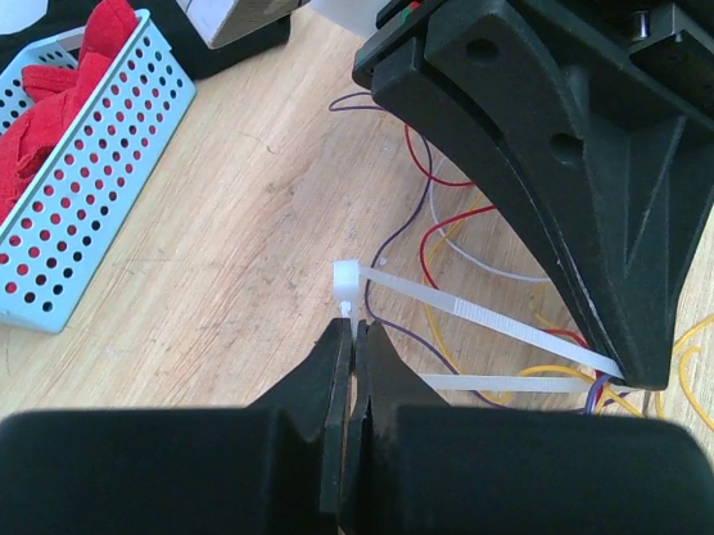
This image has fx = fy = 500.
1. The spot at pixel <421, 200> — depth in centimeters?
31.0 cm.
2. The spot at pixel <646, 266> is how far from the camera in centimeters?
14.6 cm.
3. What's the distance from my viewpoint to the spot at pixel <417, 40> in centimeters?
12.6 cm.
4. I want to know how far the spot at pixel <470, 189> is from the camera. Use centimeters.
29.9 cm.
